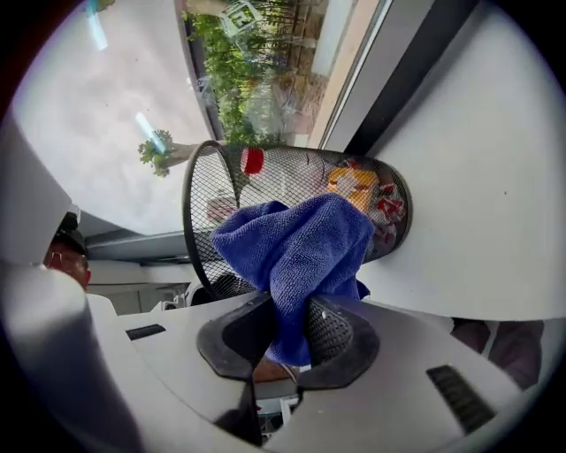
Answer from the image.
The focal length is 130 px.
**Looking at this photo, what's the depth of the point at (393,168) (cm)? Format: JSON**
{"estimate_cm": 17.8}

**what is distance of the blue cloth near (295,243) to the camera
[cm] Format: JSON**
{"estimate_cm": 9.5}

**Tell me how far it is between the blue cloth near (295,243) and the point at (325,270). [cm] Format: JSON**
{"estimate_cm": 3.0}

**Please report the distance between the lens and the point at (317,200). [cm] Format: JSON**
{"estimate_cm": 9.9}

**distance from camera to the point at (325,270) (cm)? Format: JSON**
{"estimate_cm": 9.4}

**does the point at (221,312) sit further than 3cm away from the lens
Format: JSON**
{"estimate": true}

